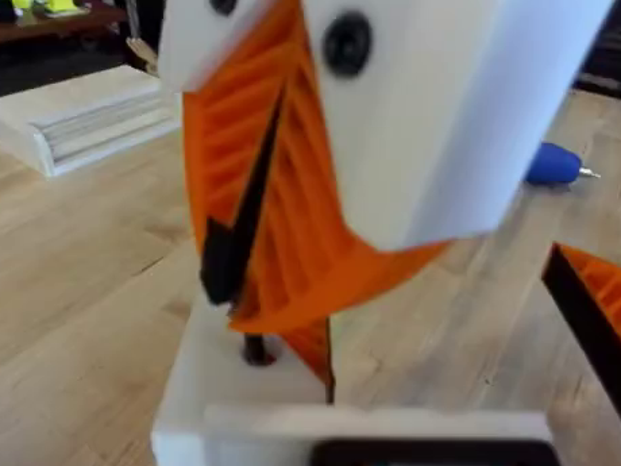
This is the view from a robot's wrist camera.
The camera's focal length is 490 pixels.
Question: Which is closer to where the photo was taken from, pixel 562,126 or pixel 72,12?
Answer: Checking pixel 562,126 against pixel 72,12, the one with less depth is pixel 562,126.

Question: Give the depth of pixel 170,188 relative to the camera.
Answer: Pixel 170,188 sits 520 mm from the camera.

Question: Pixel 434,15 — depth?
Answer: The distance between the lens and pixel 434,15 is 73 mm.

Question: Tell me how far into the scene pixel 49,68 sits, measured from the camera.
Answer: In camera coordinates, pixel 49,68 has a depth of 2639 mm.

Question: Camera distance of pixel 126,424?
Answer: In camera coordinates, pixel 126,424 has a depth of 305 mm.

